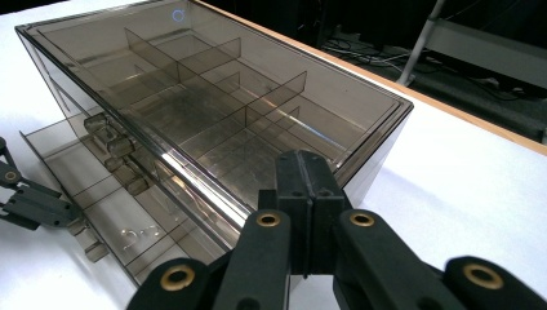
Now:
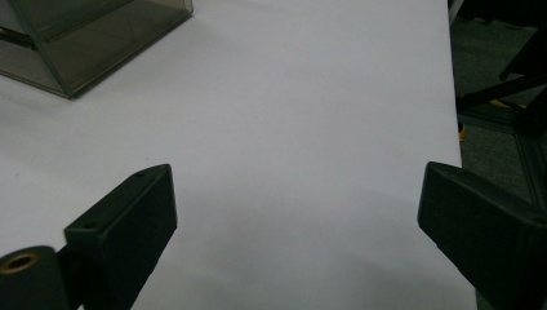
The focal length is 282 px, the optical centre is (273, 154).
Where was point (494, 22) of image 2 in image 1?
out of view
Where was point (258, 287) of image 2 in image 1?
out of view
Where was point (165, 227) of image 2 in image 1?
on the gripper
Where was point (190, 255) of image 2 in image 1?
out of view
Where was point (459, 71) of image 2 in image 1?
out of view
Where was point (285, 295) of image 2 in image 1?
out of view
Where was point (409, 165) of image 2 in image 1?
out of view
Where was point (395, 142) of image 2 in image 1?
out of view
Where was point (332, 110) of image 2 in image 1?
out of view
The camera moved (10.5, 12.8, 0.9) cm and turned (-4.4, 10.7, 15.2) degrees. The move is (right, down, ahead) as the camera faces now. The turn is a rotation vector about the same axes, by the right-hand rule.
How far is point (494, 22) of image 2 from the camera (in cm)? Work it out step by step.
Match in image 1: out of view, so can't triangulate
Estimated depth ≈ 181.5 cm
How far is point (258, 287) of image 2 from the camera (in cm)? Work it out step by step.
Match in image 1: out of view, so can't triangulate
Estimated depth ≈ 10.6 cm
